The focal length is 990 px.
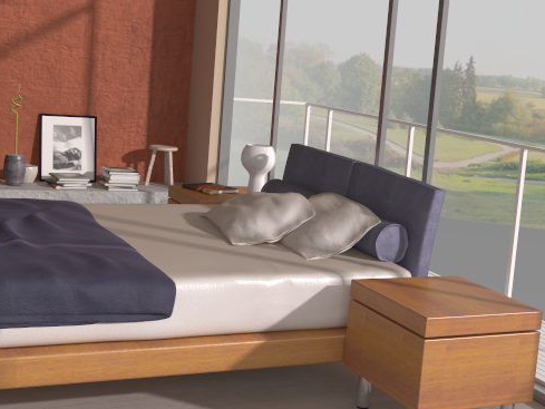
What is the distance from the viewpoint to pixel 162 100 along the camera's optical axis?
876 centimetres

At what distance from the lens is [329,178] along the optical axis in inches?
219

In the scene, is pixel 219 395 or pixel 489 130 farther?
pixel 489 130

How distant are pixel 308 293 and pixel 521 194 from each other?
212cm

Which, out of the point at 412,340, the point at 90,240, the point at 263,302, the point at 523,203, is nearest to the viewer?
the point at 412,340

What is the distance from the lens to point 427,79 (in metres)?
24.5

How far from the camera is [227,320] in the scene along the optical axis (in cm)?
420

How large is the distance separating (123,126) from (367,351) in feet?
16.4

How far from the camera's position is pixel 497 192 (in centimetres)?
2439

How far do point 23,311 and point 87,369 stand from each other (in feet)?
1.10

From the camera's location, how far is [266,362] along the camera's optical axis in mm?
4232

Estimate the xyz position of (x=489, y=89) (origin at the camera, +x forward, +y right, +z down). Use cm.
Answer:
(2412, 538, -286)

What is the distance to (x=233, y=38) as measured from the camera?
8.27 meters

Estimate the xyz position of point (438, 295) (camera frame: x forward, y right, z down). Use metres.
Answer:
(4.09, 0.69, 0.38)

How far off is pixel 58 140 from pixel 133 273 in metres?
4.61

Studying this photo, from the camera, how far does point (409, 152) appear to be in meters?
7.09

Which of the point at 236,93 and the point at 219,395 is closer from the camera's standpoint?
the point at 219,395

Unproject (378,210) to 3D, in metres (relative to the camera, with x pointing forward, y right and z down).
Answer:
(5.02, 0.54, 0.03)

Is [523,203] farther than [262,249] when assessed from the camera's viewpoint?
Yes

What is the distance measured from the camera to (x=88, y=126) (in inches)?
336

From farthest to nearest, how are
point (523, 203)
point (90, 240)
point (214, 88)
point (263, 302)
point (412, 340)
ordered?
1. point (523, 203)
2. point (214, 88)
3. point (90, 240)
4. point (263, 302)
5. point (412, 340)

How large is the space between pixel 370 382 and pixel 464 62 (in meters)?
21.0

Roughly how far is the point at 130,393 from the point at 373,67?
21.2m
